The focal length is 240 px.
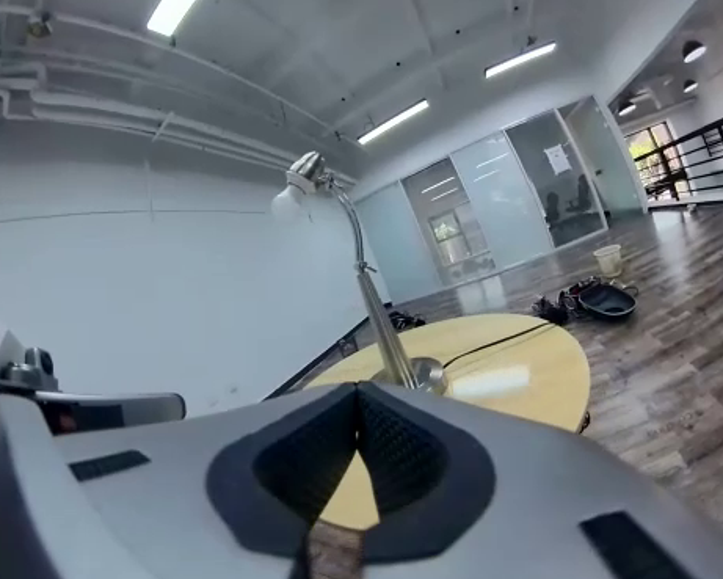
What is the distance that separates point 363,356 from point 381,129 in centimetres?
373.2

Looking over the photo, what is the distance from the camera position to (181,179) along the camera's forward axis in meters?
2.123

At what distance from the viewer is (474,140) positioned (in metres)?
3.698

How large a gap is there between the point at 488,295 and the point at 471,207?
6.213ft

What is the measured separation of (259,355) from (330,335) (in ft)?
4.025

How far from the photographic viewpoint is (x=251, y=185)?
3.036 m

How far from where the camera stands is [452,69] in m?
3.069

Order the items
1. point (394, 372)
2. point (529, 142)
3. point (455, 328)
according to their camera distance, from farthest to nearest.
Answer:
point (529, 142) > point (455, 328) > point (394, 372)

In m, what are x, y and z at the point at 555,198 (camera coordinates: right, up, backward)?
(3.531, 1.554, -3.397)

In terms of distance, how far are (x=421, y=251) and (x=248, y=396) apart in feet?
12.824

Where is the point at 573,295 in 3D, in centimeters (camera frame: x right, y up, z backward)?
(180.0, -9.3, -164.6)

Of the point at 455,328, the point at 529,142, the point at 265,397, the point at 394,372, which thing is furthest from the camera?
the point at 529,142

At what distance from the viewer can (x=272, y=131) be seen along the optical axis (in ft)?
10.882

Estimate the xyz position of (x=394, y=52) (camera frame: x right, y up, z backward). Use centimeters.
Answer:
(54.3, 360.4, -259.9)

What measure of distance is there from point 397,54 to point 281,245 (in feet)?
11.579

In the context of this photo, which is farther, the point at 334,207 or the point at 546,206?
the point at 334,207

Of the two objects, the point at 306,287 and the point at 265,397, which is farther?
the point at 306,287

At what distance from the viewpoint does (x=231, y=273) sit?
8.046 feet

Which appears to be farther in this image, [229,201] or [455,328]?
[229,201]

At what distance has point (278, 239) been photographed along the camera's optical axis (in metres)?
3.207

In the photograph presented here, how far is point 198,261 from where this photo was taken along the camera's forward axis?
2148 millimetres

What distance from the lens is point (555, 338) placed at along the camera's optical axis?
1.161 ft

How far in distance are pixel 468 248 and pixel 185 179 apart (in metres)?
4.645
